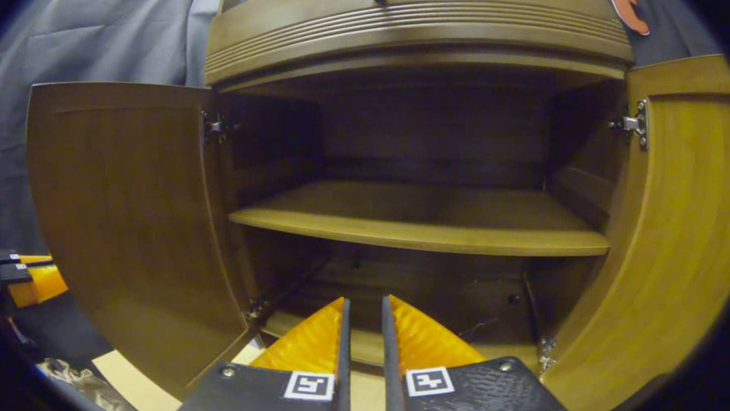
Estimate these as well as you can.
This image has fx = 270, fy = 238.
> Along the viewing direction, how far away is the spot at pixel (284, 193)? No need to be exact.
The distance between the camera and the spot at pixel (284, 193) comes out to 484 millimeters.
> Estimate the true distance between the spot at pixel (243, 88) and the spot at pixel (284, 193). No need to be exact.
The spot at pixel (284, 193) lies at a distance from the spot at pixel (243, 88) of about 234 millimeters.
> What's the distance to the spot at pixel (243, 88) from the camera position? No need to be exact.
The spot at pixel (243, 88) is at a depth of 313 millimeters.
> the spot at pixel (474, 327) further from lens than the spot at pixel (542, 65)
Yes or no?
yes
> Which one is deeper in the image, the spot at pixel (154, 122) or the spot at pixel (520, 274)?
As for the spot at pixel (520, 274) and the spot at pixel (154, 122), the farther away is the spot at pixel (520, 274).
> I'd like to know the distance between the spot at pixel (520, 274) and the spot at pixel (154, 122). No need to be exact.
The spot at pixel (520, 274) and the spot at pixel (154, 122) sit about 842 millimeters from each other.
